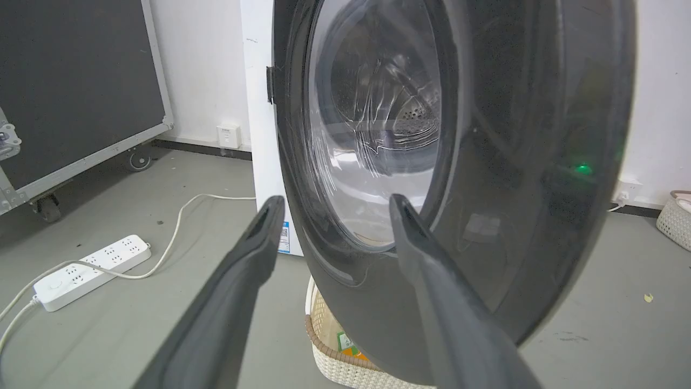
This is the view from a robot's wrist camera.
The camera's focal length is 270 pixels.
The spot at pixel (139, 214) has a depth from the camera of 875 mm.
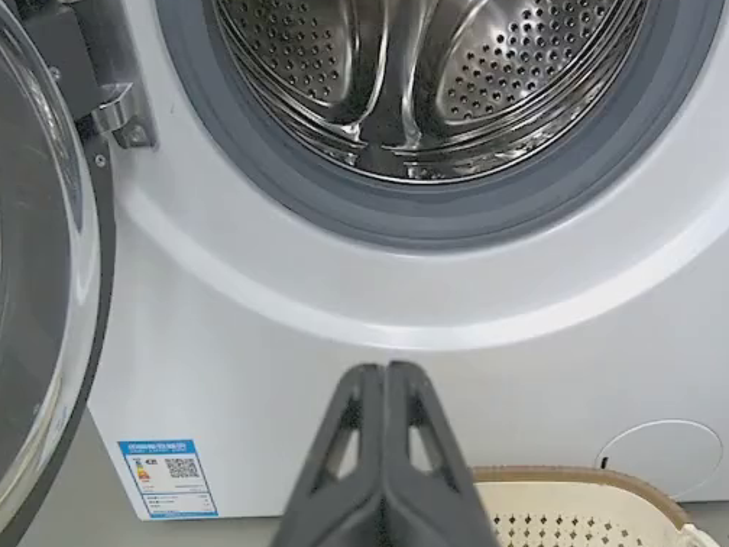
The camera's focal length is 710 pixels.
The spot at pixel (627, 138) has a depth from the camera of 471 mm.
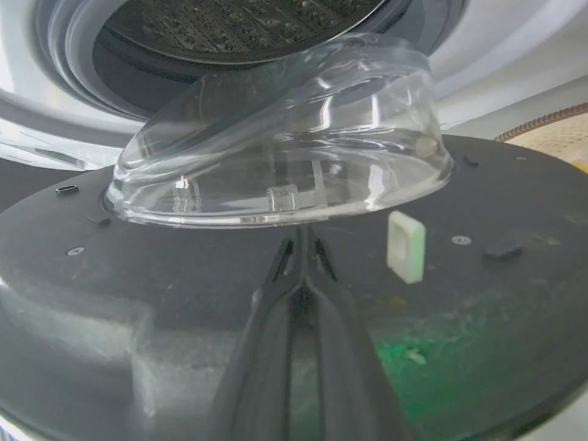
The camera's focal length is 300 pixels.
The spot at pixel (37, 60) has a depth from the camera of 194 mm.
